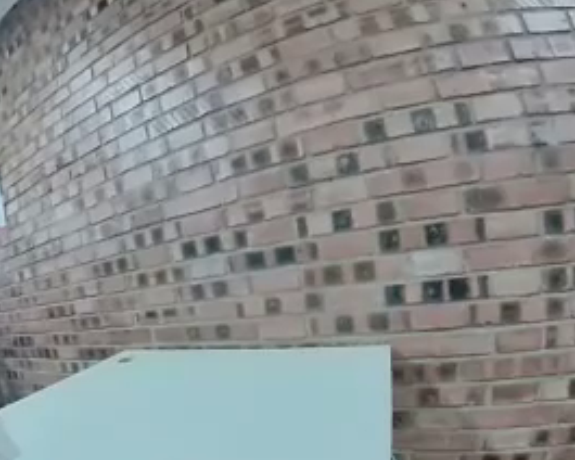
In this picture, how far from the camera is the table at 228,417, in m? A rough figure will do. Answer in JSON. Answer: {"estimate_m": 0.45}
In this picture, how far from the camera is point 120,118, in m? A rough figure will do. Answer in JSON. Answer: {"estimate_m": 0.94}
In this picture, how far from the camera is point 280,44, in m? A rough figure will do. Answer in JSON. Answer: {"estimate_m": 0.81}
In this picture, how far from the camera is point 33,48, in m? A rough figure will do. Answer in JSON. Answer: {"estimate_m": 1.07}
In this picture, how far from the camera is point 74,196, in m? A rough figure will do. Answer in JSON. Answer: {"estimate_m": 1.00}
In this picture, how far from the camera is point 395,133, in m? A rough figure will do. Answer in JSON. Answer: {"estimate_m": 0.75}
